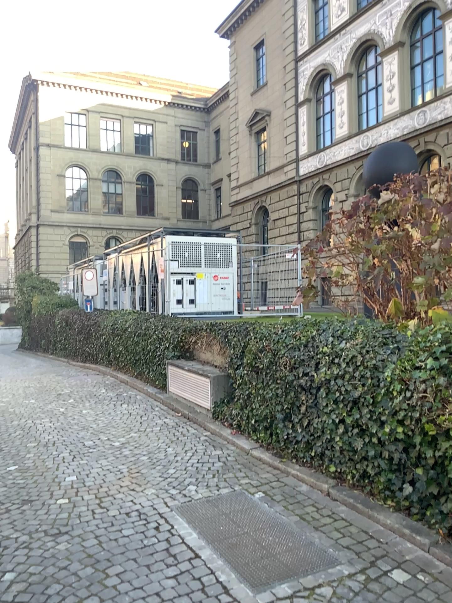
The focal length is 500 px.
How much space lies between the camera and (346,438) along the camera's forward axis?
409 cm

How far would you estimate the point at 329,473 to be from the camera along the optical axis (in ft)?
14.0

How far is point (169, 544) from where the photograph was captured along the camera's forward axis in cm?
333

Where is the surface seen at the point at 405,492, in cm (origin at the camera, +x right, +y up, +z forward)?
(127, -139, 352)

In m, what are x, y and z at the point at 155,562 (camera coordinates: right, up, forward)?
(-0.43, -1.67, 3.11)

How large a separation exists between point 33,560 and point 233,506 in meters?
1.45

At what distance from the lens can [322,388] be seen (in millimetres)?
4445

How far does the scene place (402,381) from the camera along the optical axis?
11.7 feet

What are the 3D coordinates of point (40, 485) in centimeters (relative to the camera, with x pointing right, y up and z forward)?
(-162, -166, 437)

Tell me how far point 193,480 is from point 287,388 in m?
1.26

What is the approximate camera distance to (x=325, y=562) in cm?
304

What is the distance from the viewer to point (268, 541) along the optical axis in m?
3.30

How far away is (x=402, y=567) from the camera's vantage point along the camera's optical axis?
9.71ft

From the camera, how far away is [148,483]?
4367mm
